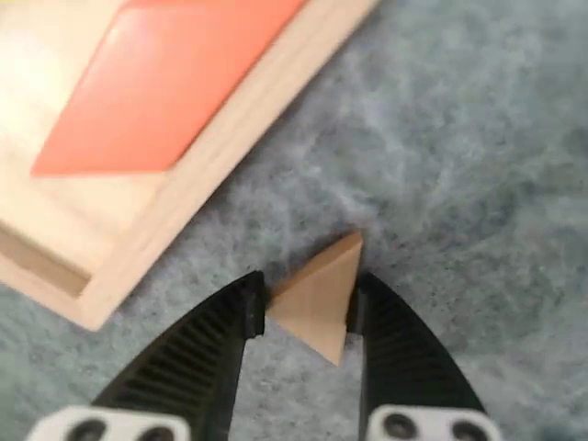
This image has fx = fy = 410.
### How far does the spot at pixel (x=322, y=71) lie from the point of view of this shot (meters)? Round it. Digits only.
0.09

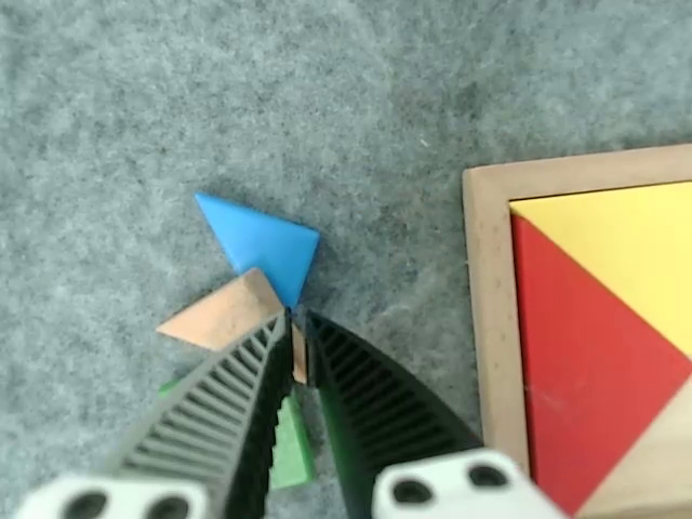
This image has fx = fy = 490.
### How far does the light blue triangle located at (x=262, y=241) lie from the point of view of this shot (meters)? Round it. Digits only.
0.13

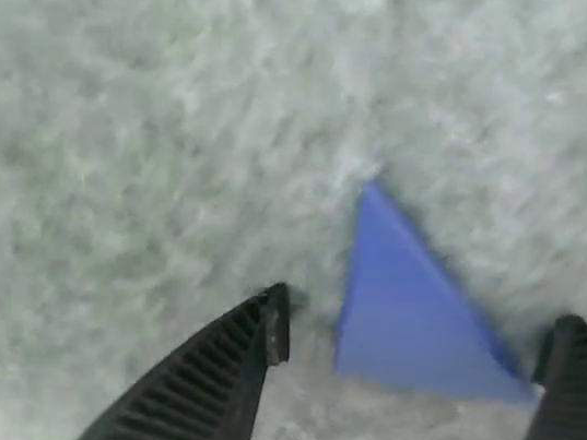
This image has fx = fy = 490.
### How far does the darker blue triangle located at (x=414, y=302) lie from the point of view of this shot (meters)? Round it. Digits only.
0.11

